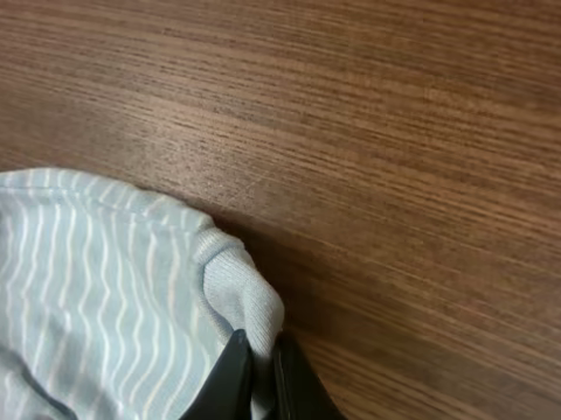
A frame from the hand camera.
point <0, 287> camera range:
168mm
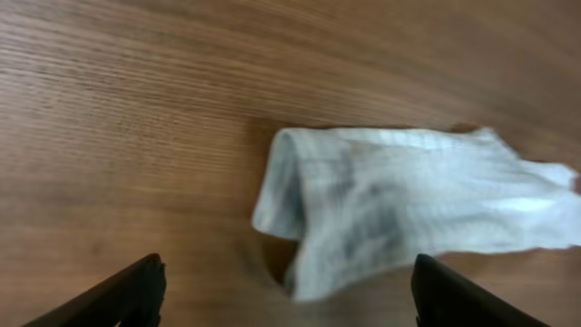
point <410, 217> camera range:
211mm
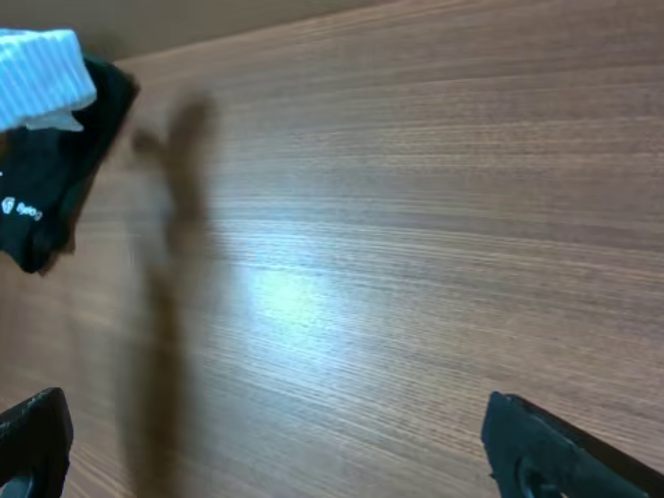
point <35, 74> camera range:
405mm
